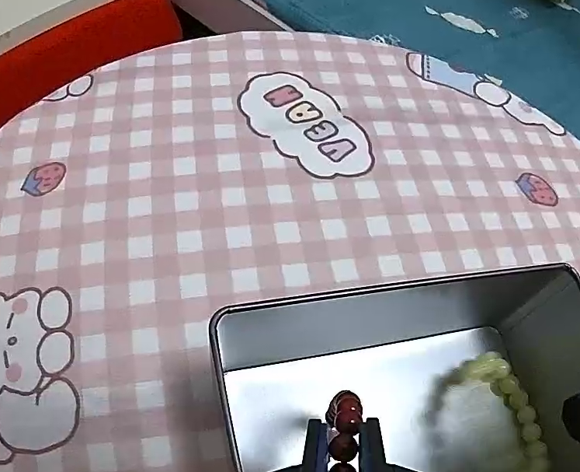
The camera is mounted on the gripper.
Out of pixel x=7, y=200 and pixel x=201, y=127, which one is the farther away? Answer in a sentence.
The more distant is pixel x=201, y=127.

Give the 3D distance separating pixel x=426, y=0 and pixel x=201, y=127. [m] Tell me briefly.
Estimated: 0.927 m.

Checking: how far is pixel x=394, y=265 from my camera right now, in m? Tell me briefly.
Looks like 0.237 m.

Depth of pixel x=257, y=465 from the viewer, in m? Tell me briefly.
Depth: 0.174 m.

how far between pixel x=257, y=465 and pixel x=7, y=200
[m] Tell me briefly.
Around 0.190 m.

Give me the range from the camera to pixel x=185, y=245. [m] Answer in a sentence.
Pixel x=185, y=245 sits about 0.227 m away.

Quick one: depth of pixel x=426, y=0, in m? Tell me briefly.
Estimated at 0.976 m.

